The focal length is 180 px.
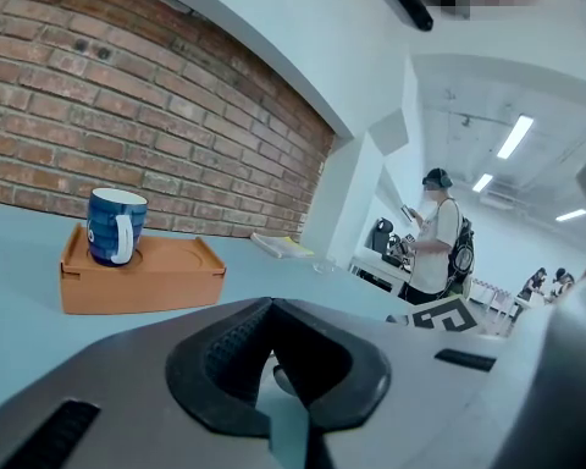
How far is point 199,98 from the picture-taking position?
412mm

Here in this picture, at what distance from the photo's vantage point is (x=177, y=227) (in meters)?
0.526

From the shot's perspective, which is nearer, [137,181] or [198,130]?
[137,181]

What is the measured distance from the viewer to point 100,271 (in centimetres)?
14.8

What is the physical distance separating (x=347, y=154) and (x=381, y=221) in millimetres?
1568

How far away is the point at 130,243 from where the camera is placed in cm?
15.0

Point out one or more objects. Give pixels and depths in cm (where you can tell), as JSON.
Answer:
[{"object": "orange tray", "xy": [148, 276], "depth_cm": 19.7}, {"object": "blue mug", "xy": [116, 225], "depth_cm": 15.1}, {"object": "person", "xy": [437, 241]}]

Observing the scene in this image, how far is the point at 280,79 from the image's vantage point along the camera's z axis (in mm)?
582

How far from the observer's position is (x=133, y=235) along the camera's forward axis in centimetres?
17.7

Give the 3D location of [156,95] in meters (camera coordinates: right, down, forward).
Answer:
(-0.355, -0.365, 0.325)

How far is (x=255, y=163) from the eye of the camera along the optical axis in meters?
0.661

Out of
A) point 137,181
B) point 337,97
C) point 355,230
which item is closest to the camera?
point 137,181

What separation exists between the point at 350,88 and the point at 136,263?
1.039 m

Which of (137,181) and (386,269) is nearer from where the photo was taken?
(137,181)

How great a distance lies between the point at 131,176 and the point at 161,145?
122mm

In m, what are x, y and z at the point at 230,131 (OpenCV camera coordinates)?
(-0.205, -0.345, 0.532)

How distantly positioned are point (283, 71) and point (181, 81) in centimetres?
35.6

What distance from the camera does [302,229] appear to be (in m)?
1.067
